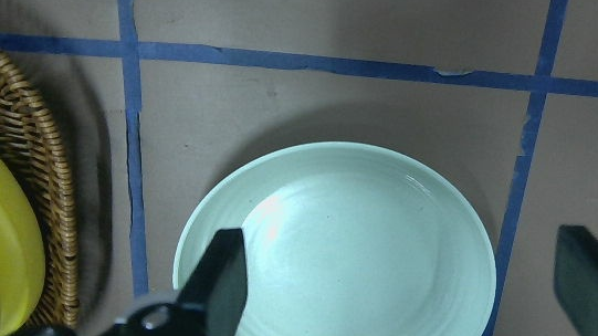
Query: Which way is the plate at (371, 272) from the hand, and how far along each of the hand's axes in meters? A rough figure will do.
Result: 0.01m left, 0.10m down, 0.16m forward.
